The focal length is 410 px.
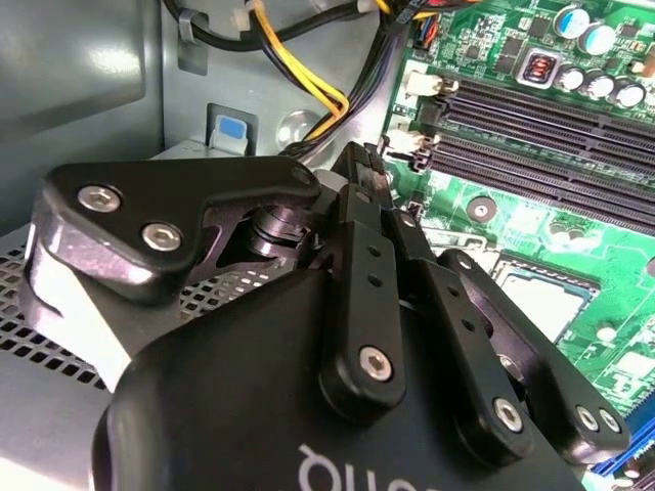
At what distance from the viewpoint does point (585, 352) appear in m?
0.19

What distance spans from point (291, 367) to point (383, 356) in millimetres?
16

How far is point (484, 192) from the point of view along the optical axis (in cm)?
16.7

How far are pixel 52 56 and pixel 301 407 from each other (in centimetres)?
14.3

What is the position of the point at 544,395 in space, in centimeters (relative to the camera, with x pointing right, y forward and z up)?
(5.2, 9.5, -3.6)

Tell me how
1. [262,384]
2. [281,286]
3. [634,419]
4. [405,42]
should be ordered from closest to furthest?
[262,384] < [281,286] < [405,42] < [634,419]

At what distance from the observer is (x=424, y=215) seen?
180 mm

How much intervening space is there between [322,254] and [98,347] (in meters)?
0.06

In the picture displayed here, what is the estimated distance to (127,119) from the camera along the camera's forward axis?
18.1cm

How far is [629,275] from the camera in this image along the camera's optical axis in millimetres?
168

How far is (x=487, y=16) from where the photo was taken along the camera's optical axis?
0.449ft

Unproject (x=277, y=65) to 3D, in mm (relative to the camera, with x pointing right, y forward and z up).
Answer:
(-13, 113, 50)

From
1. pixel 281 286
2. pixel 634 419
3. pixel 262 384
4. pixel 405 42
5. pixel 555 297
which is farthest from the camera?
pixel 634 419

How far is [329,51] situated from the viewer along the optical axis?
166 mm

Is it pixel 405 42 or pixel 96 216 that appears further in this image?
pixel 405 42

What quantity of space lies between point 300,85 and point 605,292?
15.6 centimetres

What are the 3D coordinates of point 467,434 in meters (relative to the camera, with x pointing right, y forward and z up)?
(0.025, 0.070, -0.033)

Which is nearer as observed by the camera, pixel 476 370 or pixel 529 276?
pixel 476 370

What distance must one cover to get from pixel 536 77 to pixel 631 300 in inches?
4.23

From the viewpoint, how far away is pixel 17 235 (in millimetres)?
123

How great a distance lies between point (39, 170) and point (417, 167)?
0.14 m

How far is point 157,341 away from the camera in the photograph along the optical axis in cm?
6.1

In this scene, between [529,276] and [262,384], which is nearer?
[262,384]
